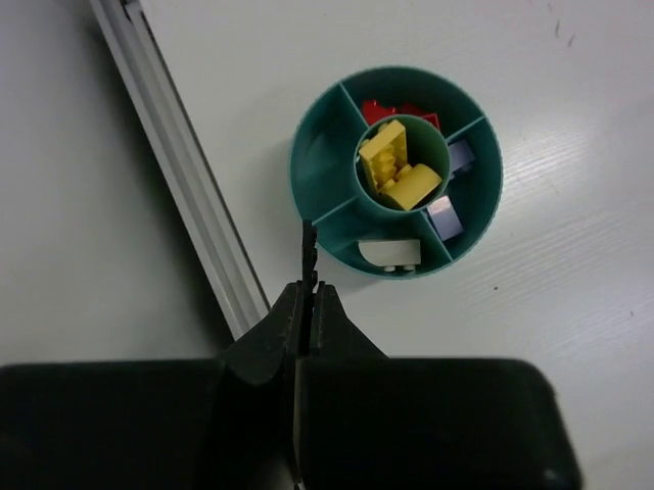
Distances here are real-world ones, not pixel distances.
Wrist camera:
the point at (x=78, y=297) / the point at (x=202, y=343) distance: 146 mm.
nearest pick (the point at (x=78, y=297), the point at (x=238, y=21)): The point at (x=78, y=297).
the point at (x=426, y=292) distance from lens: 365 mm.
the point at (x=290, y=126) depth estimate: 369 mm.
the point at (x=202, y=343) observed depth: 385 mm.
